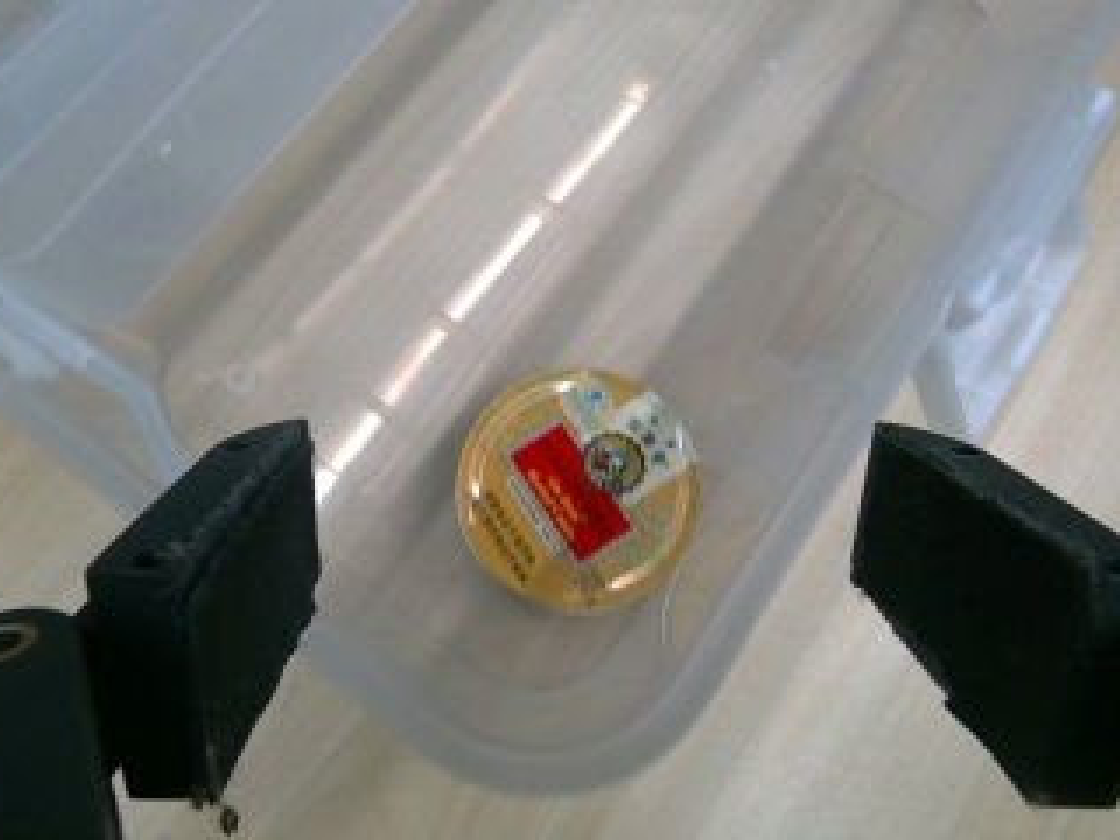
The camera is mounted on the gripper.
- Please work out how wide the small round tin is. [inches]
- 2.7 in
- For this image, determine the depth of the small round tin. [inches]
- 8.5 in
